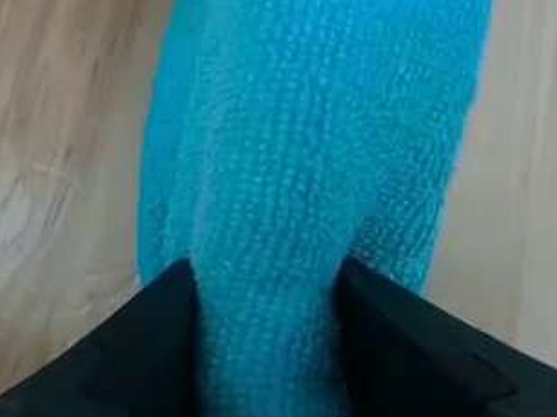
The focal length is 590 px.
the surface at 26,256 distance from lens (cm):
12.2
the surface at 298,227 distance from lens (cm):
9.5
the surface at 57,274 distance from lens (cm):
12.3
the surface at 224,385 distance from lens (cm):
9.1
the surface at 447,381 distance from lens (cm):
6.7
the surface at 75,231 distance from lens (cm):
12.4
